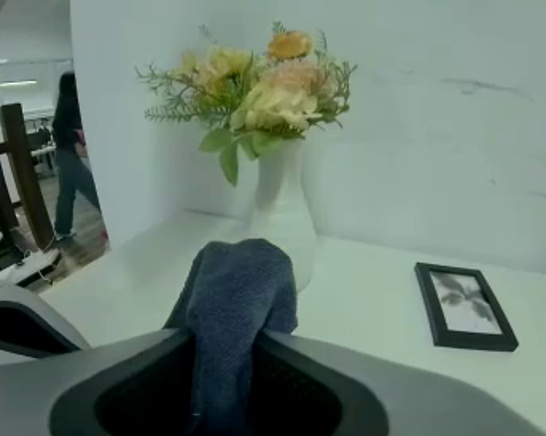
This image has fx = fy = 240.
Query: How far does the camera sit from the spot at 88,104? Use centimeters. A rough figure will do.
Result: 57 centimeters.
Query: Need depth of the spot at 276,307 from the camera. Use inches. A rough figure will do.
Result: Around 4 inches.
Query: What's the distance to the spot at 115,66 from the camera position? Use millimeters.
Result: The spot at 115,66 sits about 488 millimeters away.
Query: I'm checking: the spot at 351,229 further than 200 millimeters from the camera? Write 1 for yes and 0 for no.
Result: 1
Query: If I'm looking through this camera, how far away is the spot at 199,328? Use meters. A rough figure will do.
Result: Depth: 0.09 meters.
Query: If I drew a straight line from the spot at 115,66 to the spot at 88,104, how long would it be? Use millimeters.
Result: Roughly 188 millimeters in a straight line.
